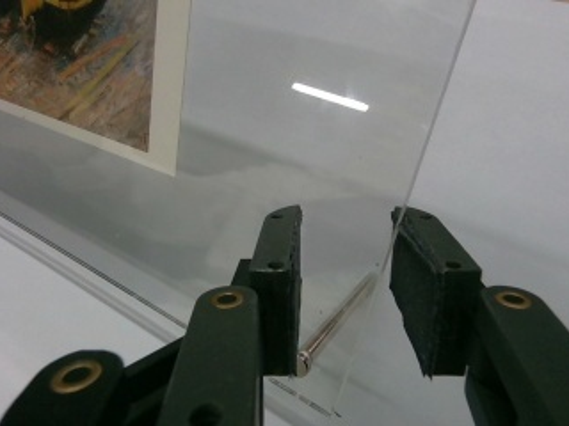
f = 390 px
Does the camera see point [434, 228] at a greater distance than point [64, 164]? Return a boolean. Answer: false
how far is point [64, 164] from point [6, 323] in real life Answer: 10.6cm
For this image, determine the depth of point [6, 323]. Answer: 18.0cm
